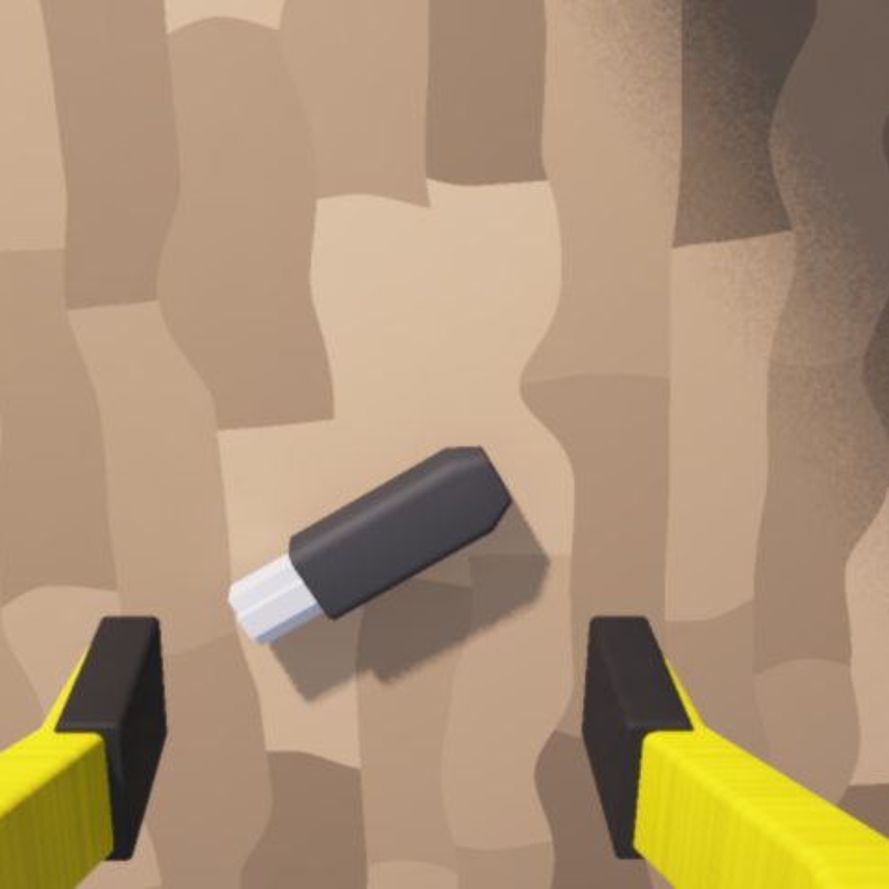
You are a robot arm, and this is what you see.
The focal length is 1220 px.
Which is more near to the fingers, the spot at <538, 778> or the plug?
The plug.
